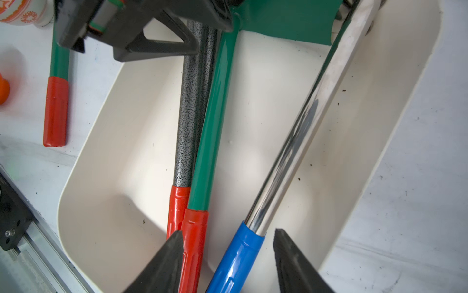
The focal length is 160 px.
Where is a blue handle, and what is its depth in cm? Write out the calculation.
Location: (238, 260)
Opposite edges: (223, 256), (250, 269)
Apparent size = √((250 − 223)² + (269 − 256)²) = 30 px
Actual size ≈ 2.8 cm
Depth = focal length × actual size ÷ apparent size = 160 × 2.8 ÷ 30 = 14.9 cm
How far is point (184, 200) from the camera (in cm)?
18.7
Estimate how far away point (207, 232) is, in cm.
21.7
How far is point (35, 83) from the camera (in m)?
0.312
